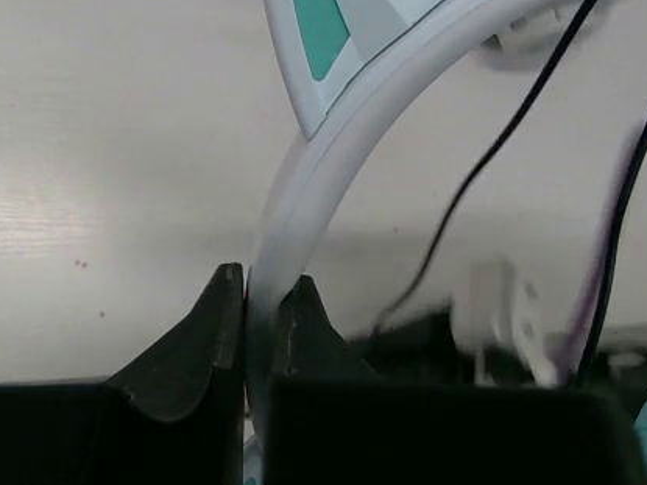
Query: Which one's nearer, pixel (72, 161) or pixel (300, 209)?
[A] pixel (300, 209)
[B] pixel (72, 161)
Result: A
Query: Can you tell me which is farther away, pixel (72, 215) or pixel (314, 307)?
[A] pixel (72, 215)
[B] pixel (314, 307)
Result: A
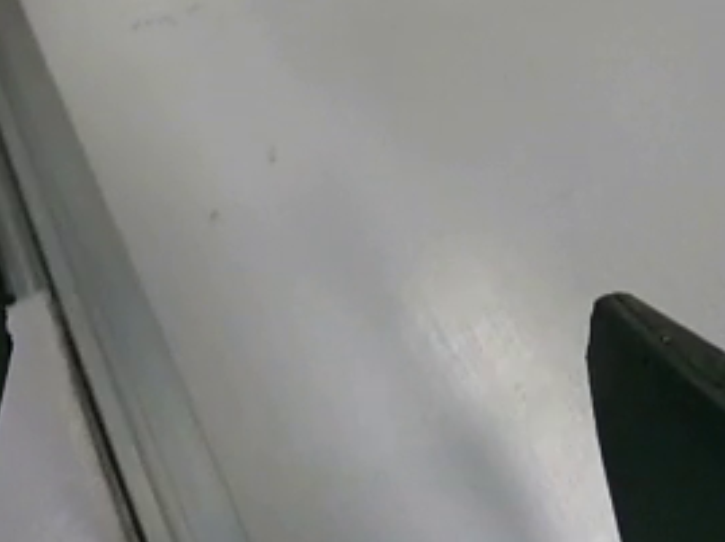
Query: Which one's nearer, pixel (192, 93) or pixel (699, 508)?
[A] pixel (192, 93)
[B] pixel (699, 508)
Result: B
